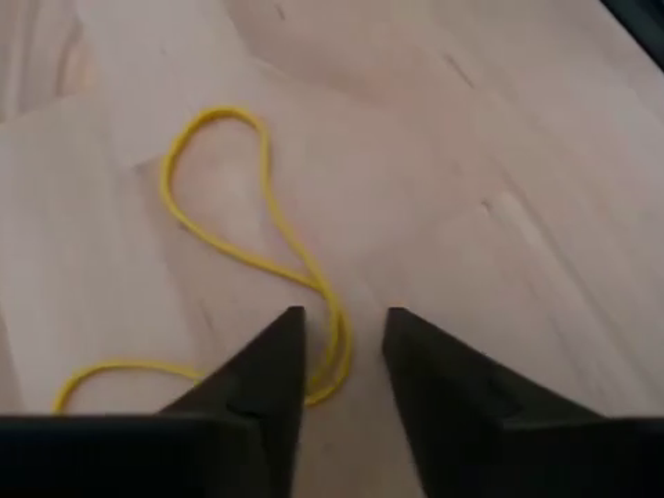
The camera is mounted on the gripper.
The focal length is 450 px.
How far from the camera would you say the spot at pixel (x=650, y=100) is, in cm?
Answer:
around 11.0 cm
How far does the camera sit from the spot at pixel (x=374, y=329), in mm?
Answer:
around 99 mm
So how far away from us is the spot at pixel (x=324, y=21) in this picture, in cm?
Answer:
around 12.1 cm
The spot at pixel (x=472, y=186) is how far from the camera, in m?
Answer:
around 0.106 m
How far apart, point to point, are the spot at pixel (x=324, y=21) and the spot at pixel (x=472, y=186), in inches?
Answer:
around 2.4 in
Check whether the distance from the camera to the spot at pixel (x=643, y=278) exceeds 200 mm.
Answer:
no
